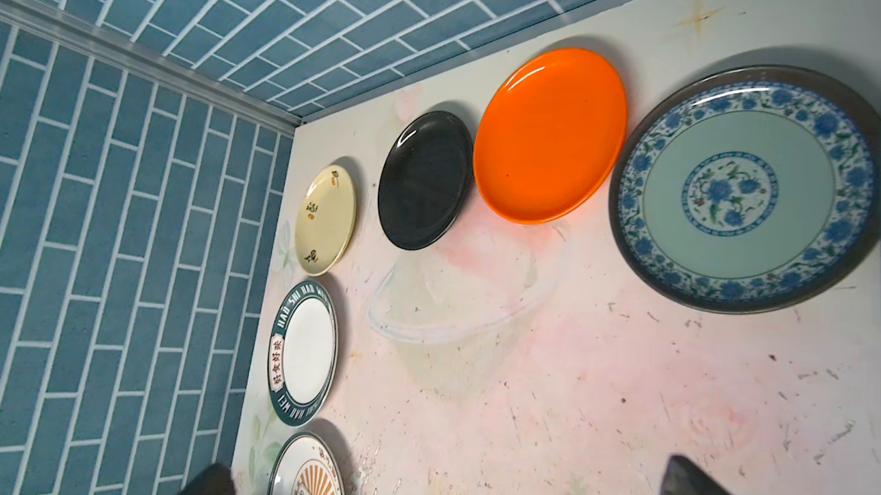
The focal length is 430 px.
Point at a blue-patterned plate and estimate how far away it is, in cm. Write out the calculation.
Location: (744, 186)
Edge pixels: (744, 68), (744, 311)
Apparent size = 311 - 68 = 243 px
Real size ≈ 14.8 cm
Depth = focal length × real size / apparent size = 430 × 14.8 / 243 = 26.2 cm
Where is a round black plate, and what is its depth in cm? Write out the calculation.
Location: (427, 170)
Edge pixels: (393, 244), (457, 116)
Apparent size = √((457 - 393)² + (244 - 116)²) = 143 px
Real size ≈ 15.1 cm
Depth = focal length × real size / apparent size = 430 × 15.1 / 143 = 45.4 cm
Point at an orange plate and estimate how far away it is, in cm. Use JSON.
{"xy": [552, 129], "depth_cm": 39.2}
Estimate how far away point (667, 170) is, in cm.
31.6
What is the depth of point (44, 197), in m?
0.592
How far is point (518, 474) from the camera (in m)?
0.355
